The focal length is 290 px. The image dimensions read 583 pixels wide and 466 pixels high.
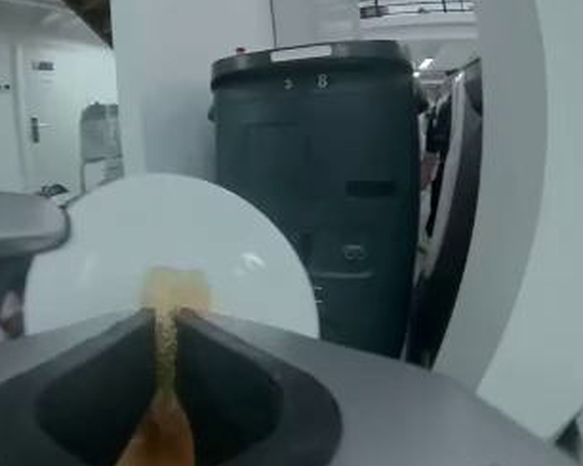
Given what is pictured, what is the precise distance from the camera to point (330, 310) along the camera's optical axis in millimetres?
807

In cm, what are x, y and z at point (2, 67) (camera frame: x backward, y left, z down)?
(-164.2, 294.0, -171.5)

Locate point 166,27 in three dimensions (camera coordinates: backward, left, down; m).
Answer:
(-0.660, 0.329, -0.615)

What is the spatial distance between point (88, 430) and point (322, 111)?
0.68 meters

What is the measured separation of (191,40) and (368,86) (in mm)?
612

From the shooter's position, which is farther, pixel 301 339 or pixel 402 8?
pixel 402 8

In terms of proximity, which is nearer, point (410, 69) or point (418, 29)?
point (410, 69)

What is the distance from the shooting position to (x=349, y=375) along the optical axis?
8.1 cm

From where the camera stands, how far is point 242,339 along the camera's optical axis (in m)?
0.10

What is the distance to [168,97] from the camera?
28.53 inches

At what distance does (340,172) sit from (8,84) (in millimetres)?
3530

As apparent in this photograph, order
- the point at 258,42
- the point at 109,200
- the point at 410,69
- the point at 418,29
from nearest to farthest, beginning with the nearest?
the point at 109,200
the point at 410,69
the point at 258,42
the point at 418,29

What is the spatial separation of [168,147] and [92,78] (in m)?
3.40

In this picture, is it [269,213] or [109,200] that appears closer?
[109,200]

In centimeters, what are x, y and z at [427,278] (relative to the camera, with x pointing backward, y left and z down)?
(-124.3, -55.5, 19.2)

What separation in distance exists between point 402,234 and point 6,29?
391.5 cm

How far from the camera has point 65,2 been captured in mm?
1267

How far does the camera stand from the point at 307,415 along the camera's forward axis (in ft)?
0.21

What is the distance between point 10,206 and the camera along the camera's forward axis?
0.265 feet

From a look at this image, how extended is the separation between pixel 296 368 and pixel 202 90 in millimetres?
1016

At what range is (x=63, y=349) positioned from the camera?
0.06 m

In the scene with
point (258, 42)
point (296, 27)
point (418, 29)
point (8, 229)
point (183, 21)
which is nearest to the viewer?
point (8, 229)

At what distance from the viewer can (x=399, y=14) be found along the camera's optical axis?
4.00 m
